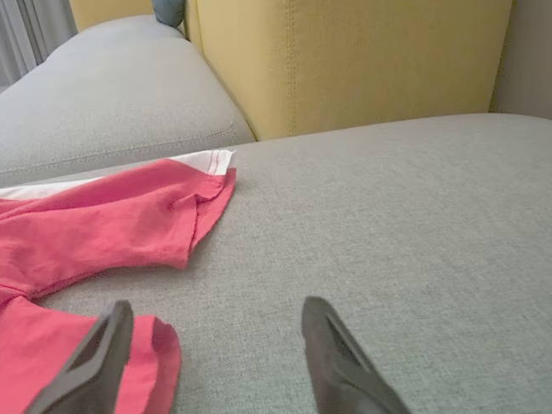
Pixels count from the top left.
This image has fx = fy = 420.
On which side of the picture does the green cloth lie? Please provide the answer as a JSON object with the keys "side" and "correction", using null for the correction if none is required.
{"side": "left", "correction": "The cloth is pinkish red with a white edge, not green."}
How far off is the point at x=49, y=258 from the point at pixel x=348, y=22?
Roughly 0.45 m.
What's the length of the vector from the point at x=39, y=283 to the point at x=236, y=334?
Around 0.12 m.
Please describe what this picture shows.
A pinkish-red cloth item with a white edge lies on the grey seat of a sofa with a yellow backrest, with two dark gripper fingers visible at the bottom.
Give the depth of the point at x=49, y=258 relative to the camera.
Close to 0.22 m.
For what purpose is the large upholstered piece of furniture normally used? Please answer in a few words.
Sitting or reclining.
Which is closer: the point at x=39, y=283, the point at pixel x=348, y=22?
The point at x=39, y=283 is nearer the lens.
